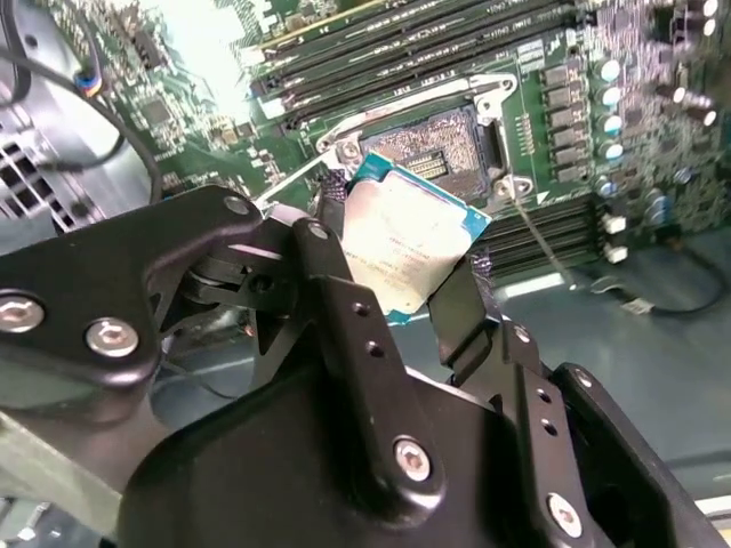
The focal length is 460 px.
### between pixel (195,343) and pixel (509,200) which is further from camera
pixel (195,343)

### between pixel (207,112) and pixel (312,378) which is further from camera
pixel (207,112)

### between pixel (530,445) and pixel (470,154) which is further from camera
pixel (470,154)

